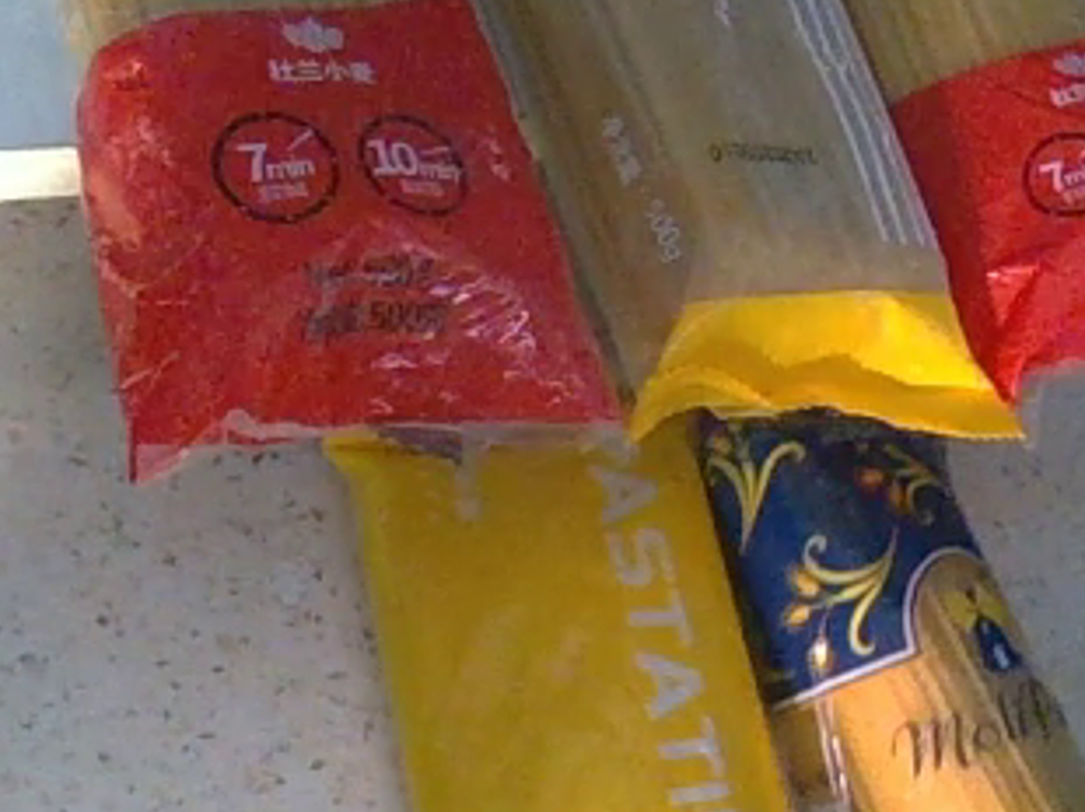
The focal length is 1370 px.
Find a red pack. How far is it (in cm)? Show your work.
Location: (316, 201)
Opposite edges: (95, 254), (543, 200)
Apparent span = √((543 - 95)² + (254 - 200)²) = 451 px
True span ≈ 8.1 cm
Depth = focal length · true span / apparent span = 1370 · 8.1 / 451 = 24.6 cm
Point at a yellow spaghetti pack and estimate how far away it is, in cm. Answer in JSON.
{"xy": [729, 176], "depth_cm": 26.0}
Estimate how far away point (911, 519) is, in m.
0.319
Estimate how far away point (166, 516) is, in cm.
30.2
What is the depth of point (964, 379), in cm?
28.1
